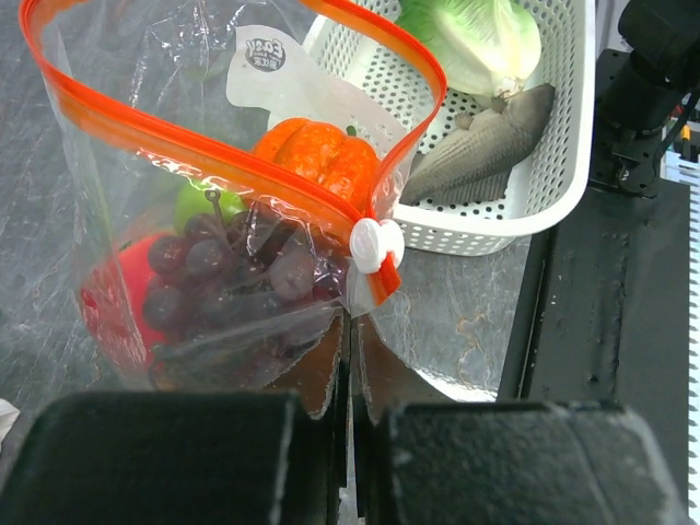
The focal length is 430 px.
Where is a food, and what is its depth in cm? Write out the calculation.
Pixel: (467, 168)
Opposite edges: (440, 204), (541, 85)
Apparent span = √((541 - 440)² + (204 - 85)²) = 156 px
Physical span ≈ 14.3 cm
Depth = focal length · physical span / apparent span = 430 · 14.3 / 156 = 39.4 cm
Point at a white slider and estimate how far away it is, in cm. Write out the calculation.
Pixel: (375, 240)
Opposite edges: (350, 246), (404, 246)
Apparent span = 404 - 350 = 54 px
Physical span ≈ 1.6 cm
Depth = focal length · physical span / apparent span = 430 · 1.6 / 54 = 12.7 cm
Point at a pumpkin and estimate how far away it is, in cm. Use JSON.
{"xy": [334, 159], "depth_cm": 19.6}
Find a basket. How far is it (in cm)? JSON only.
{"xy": [548, 183], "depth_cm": 34.6}
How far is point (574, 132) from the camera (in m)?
0.328
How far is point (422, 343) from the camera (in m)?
0.337
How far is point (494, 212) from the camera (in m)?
0.386
